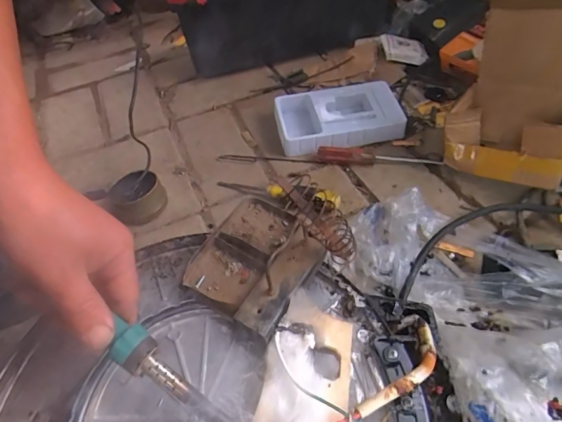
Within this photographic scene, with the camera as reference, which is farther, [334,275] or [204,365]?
[334,275]

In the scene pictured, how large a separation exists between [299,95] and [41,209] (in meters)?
0.44

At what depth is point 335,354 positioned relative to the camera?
12.24 inches

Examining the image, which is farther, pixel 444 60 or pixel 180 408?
pixel 444 60

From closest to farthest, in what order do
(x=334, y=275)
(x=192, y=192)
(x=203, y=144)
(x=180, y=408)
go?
(x=180, y=408)
(x=334, y=275)
(x=192, y=192)
(x=203, y=144)

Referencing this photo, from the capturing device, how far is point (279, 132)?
1.855ft

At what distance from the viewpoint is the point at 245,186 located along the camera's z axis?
52.0cm

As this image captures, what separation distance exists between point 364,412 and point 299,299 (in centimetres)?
9.2

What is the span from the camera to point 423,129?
1.832ft

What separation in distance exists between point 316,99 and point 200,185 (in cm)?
21.8

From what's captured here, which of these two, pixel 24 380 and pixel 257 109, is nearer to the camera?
pixel 24 380

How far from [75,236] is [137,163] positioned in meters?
0.36

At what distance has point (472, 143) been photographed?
50.0cm

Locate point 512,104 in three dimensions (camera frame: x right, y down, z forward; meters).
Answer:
(0.295, -0.136, 0.498)

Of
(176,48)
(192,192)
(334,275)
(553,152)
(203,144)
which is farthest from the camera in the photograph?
(176,48)

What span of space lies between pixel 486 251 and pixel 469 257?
0.03m

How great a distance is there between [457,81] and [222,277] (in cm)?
49.3

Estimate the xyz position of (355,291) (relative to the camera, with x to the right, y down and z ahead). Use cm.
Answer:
(6.5, 7.1, 34.5)

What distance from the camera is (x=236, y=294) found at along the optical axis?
337 millimetres

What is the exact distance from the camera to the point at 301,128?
0.60m

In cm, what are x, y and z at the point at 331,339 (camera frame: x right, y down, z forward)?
(4.1, 10.3, 31.4)

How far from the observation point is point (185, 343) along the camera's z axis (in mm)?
328

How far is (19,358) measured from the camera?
318 mm
